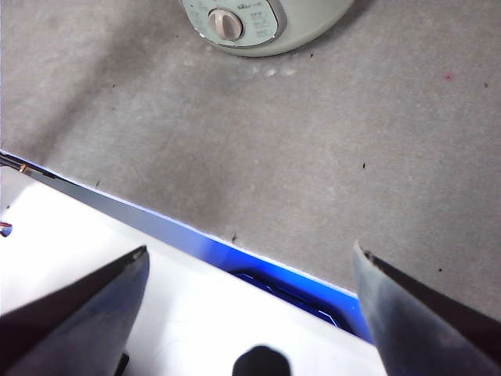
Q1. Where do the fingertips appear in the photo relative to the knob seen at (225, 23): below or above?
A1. In the photo, the fingertips are below the knob seen at (225, 23).

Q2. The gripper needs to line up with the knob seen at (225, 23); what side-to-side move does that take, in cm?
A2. 3.4 centimetres to the left, roughly.

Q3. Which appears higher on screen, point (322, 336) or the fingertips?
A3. The fingertips are higher in the image.

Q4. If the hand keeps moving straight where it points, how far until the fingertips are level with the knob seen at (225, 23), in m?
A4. About 0.312 metres.

